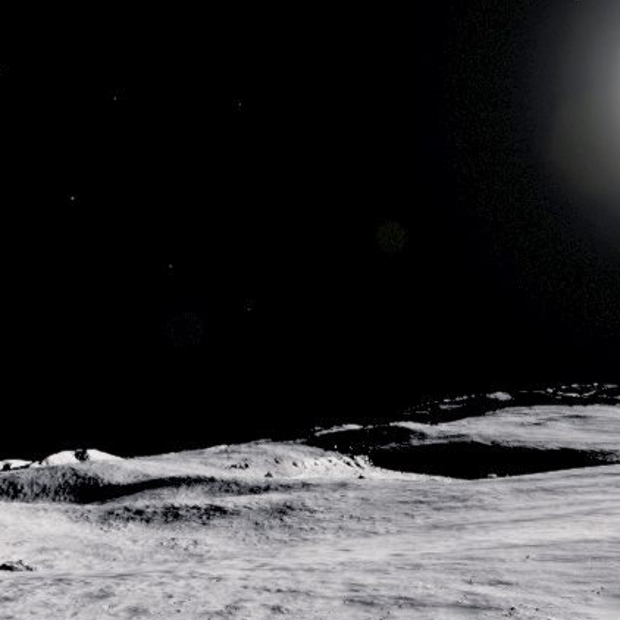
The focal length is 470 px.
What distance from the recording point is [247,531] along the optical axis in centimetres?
4501

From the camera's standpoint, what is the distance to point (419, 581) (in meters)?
9.99

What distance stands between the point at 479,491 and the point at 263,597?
5449cm

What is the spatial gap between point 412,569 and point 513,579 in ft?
9.68

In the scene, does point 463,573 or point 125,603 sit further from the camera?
point 463,573

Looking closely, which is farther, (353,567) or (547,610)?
(353,567)

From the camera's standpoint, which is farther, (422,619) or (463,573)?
(463,573)

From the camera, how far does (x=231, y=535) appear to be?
43.5 m

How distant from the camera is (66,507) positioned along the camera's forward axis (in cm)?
6549

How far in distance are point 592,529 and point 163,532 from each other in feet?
137

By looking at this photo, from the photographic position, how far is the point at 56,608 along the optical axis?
9.33 metres

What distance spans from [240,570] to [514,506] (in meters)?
36.4

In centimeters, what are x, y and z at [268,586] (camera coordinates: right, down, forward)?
(-92, 596, 1053)

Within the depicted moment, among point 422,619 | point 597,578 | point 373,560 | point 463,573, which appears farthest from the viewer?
point 373,560

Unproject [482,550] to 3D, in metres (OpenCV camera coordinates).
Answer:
(5.27, 7.37, 15.05)

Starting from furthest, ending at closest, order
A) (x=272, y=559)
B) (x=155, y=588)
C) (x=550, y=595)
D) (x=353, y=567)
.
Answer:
(x=272, y=559)
(x=353, y=567)
(x=155, y=588)
(x=550, y=595)

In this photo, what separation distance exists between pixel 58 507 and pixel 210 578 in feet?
210

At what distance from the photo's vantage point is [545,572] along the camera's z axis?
32.7ft

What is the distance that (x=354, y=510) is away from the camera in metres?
51.9

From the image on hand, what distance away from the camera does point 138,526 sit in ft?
175

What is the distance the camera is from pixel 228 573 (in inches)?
558

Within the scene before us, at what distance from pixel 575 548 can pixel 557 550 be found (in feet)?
1.46

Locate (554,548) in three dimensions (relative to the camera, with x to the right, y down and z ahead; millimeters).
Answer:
(6677, 6545, 13478)
